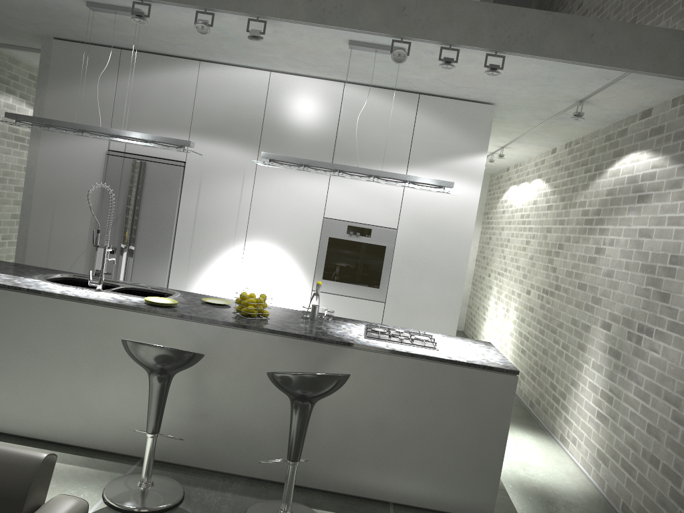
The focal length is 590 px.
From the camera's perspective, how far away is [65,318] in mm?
3779

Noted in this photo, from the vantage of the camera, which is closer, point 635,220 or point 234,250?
point 635,220

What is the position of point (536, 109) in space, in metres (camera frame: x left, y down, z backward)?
(-1.78, -1.34, -5.43)

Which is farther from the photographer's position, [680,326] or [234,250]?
[234,250]

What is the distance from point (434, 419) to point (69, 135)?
4.30m

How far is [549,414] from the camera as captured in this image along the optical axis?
5889 mm

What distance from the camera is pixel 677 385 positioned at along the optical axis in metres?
3.70

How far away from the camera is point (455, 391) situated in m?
3.68

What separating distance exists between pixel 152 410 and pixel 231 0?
2.71 meters

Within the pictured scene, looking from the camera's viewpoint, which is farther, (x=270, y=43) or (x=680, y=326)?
(x=270, y=43)

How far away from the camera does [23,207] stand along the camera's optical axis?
5.70 m

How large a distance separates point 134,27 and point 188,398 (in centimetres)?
303

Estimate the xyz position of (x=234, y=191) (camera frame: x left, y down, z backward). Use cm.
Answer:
(102, -61, -559)

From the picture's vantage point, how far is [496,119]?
6.14m

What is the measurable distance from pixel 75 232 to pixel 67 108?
1180mm

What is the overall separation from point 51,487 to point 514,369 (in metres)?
2.78

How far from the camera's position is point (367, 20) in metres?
3.97

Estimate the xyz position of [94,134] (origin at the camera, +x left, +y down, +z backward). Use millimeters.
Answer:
(1873, -923, -4483)

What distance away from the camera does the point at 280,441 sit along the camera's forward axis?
375cm

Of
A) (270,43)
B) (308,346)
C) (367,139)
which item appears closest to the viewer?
(308,346)

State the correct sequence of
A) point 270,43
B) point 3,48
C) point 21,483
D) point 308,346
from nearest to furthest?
point 21,483
point 308,346
point 270,43
point 3,48

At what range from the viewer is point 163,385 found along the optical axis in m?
3.29

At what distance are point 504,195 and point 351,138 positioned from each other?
15.8 feet
